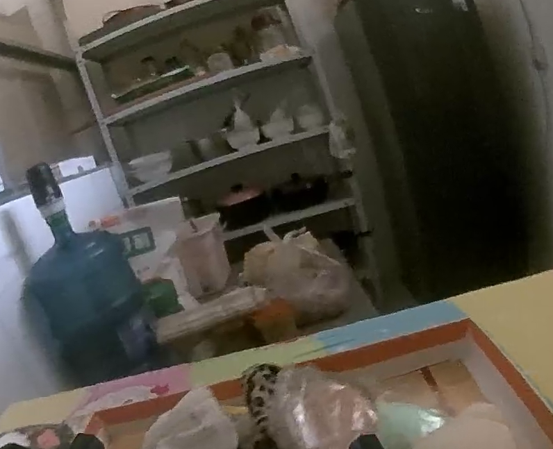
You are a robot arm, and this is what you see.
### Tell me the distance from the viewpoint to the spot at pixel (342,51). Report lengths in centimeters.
206.5 centimeters

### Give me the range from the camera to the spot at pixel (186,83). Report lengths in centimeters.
182.6 centimeters

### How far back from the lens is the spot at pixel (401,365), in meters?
0.287 meters

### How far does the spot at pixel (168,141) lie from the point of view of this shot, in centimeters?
213.9 centimeters

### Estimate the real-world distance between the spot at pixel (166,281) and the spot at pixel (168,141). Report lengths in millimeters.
1085 millimeters

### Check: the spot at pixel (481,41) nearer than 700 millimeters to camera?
nope

